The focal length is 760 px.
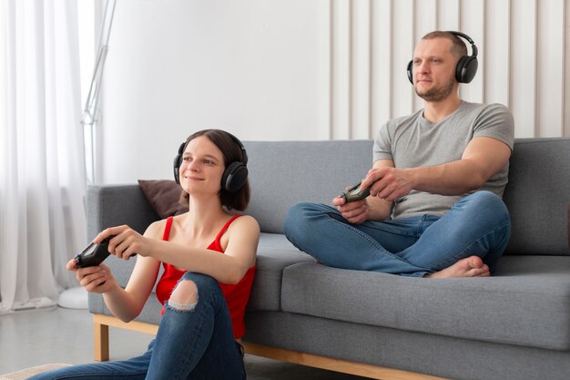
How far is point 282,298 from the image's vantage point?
2131 millimetres

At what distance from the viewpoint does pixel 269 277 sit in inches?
84.8

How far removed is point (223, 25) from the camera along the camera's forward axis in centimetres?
378

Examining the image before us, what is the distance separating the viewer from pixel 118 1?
168 inches

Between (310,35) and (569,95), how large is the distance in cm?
120

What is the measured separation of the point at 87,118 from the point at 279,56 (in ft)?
4.25

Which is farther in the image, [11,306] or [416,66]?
[11,306]

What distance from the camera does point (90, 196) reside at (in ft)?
8.95

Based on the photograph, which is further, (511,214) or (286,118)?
(286,118)

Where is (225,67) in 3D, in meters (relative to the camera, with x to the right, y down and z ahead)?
(-0.29, -0.60, 3.77)

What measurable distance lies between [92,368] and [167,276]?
0.36 meters

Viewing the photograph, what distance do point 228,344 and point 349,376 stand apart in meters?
0.72

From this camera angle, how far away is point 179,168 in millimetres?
2119

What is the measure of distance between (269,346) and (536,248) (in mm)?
883

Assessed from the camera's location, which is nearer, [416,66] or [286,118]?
[416,66]

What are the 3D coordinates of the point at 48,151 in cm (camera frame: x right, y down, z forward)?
(-121, -20, 391)

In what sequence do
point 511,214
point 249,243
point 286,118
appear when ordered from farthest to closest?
point 286,118 → point 511,214 → point 249,243

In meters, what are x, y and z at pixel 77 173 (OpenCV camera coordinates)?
(-1.08, -0.09, 4.00)

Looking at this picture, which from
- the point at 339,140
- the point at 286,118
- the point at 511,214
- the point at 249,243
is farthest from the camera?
the point at 286,118

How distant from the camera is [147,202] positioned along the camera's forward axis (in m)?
2.89

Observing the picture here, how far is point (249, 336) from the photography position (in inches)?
88.6

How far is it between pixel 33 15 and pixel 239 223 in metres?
2.26

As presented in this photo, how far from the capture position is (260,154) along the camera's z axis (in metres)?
3.04
